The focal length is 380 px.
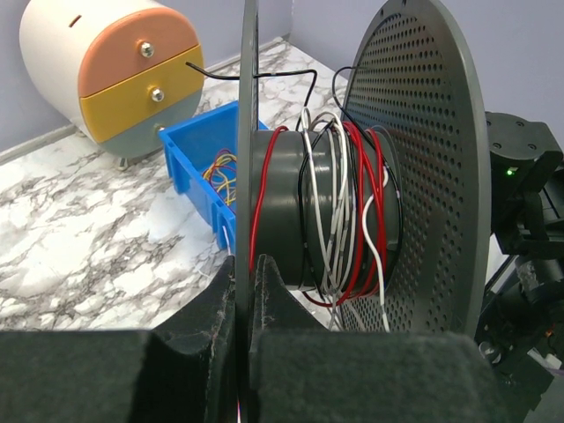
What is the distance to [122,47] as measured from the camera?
52.3 cm

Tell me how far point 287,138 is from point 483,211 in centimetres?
8.9

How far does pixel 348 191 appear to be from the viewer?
0.157m

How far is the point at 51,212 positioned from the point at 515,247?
63.9 cm

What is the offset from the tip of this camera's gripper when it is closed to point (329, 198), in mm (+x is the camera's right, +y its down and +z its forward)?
(31, -26, 10)

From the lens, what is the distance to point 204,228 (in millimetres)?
616

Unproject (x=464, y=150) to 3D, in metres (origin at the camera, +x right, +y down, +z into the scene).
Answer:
(0.054, -0.018, 0.113)

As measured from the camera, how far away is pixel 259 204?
0.153 meters

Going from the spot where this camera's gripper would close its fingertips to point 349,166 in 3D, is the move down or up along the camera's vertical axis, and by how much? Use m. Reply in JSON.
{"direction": "up", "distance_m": 0.039}

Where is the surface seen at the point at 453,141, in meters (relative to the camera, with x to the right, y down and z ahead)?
(0.053, -0.022, 0.119)

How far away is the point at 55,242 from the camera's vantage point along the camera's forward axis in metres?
0.571

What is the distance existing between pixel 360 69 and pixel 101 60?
1.427 feet

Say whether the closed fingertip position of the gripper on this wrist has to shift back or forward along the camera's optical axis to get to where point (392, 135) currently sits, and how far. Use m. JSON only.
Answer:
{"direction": "forward", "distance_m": 0.019}

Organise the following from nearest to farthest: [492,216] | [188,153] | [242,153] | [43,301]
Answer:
[242,153] → [492,216] → [43,301] → [188,153]

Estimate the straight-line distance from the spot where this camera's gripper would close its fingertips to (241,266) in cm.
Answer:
4.7

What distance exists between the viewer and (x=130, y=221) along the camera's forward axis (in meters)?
0.608

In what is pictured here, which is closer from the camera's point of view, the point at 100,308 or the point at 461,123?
the point at 461,123

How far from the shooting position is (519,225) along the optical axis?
0.350 metres

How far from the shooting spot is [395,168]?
16.2 cm

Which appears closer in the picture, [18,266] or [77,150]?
[18,266]

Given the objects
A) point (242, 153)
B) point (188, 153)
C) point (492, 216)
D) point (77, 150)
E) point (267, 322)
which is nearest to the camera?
point (267, 322)

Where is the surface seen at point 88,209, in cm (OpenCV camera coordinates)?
(-31.8, -0.4, 61.5)

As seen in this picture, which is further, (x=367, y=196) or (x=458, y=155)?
(x=367, y=196)

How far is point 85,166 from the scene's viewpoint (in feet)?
2.192

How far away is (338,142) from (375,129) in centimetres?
2.9

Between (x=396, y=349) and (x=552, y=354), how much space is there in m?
0.673

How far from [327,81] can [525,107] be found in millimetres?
407
